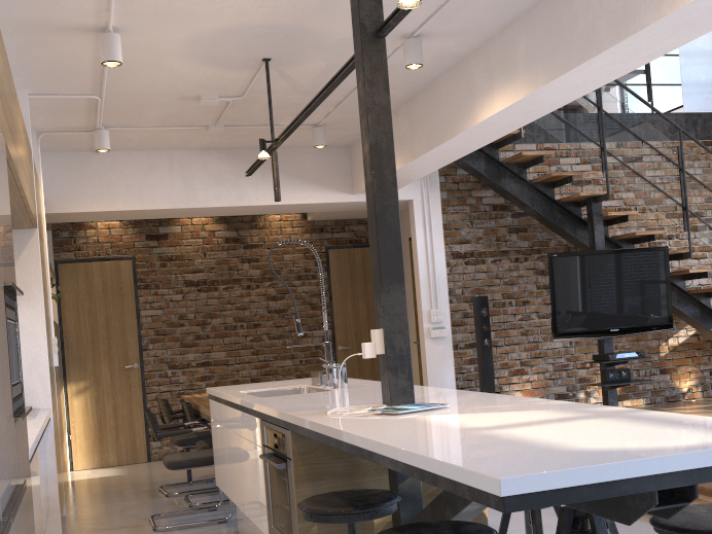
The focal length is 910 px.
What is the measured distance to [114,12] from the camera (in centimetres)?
461

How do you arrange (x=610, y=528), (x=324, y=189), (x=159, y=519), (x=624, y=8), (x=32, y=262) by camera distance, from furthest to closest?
1. (x=324, y=189)
2. (x=159, y=519)
3. (x=32, y=262)
4. (x=624, y=8)
5. (x=610, y=528)

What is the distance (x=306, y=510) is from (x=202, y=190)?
533 cm

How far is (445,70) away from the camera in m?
6.12

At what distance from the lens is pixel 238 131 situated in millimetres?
7427

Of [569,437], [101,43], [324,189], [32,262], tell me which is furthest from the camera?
[324,189]

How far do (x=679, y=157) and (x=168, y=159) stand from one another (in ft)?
14.9

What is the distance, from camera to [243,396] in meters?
4.67

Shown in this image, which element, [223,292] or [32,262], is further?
[223,292]

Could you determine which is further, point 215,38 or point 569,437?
point 215,38

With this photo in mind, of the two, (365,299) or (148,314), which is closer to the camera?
(148,314)

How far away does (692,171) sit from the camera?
8.30 m

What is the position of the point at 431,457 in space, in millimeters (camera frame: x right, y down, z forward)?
(172, 433, 2053)

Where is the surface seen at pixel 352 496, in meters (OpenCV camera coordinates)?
(-0.01, 0.79, 3.10)

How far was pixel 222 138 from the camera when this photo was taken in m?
7.64

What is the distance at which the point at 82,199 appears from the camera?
25.2 feet

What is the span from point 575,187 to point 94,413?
5329mm

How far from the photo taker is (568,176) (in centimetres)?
808

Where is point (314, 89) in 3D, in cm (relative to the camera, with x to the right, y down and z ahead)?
(-28, -122, 633)

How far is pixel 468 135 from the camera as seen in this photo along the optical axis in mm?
6081

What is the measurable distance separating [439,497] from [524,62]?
9.60 feet

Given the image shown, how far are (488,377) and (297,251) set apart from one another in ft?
9.26

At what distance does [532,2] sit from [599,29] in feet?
2.13
